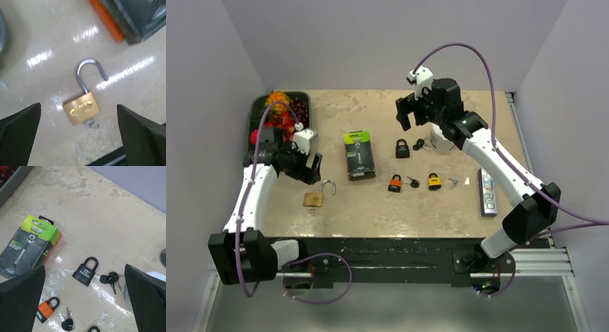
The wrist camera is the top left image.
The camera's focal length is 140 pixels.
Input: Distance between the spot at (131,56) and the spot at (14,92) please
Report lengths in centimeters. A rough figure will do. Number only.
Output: 25
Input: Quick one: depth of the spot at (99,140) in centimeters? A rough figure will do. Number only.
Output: 31
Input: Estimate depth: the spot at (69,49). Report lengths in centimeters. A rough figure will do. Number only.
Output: 27
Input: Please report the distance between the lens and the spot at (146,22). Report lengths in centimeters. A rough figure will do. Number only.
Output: 19
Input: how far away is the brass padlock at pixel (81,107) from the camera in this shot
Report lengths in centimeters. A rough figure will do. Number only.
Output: 27
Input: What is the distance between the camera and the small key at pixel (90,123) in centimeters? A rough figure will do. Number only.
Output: 30
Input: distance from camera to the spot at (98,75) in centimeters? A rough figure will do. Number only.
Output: 28
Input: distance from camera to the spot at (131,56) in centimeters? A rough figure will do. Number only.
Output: 28
